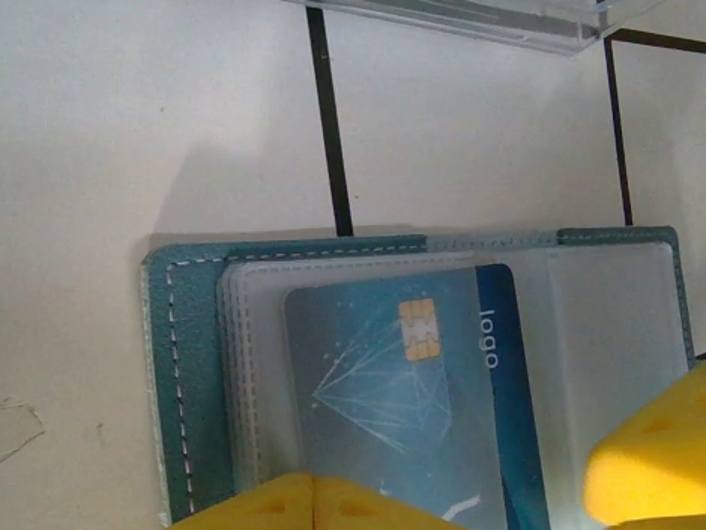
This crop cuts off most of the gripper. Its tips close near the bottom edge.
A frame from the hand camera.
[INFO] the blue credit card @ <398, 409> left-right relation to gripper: right
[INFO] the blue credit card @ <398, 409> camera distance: 4.2 inches
